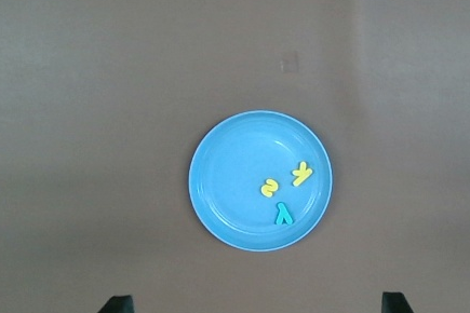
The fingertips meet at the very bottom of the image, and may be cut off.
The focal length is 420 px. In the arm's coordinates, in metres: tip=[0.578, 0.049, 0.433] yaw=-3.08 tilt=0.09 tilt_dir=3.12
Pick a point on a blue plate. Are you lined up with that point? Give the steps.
Blue plate: at (255, 147)
Going straight down, the gripper lands at: (252, 159)
Offset right in the image ≈ 0.005 m
Offset up in the image ≈ 0.017 m
Image right, in the arm's axes = (cos(yaw), sin(yaw)) = (cos(-3.08), sin(-3.08)) = (-0.998, -0.062)
Image up, in the arm's axes = (-sin(yaw), cos(yaw)) = (0.062, -0.998)
Move = offset right × image right + offset up × image up = 0.005 × (-0.998, -0.062) + 0.017 × (0.062, -0.998) = (-0.004, -0.017) m
New position = tip + move = (0.578, 0.049) + (-0.004, -0.017) = (0.574, 0.032) m
Distance to move = √((-0.004)² + (-0.017)²) = 0.017 m
Lined up (within 0.02 m)? 0.017 < 0.02, so yes
